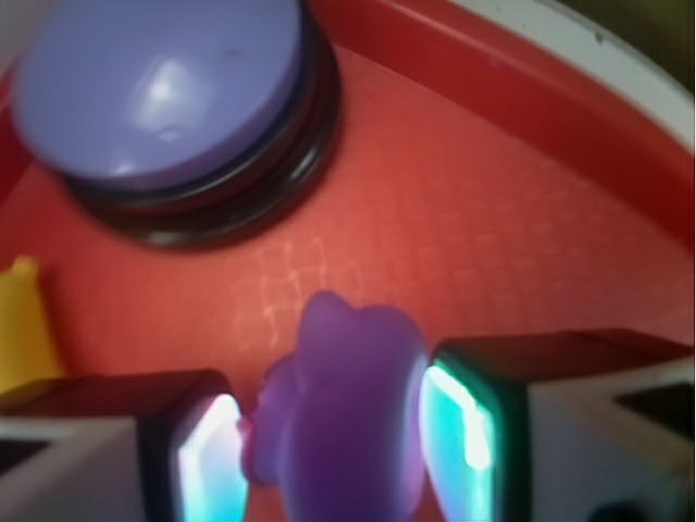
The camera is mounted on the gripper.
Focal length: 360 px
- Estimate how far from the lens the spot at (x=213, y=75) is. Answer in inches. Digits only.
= 2.8
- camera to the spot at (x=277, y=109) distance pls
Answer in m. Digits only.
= 0.078
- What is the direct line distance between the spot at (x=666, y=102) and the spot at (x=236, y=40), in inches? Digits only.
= 5.4
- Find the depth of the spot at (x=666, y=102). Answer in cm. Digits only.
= 10.7
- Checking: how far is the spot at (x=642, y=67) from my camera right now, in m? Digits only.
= 0.110
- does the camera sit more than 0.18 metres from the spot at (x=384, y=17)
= no
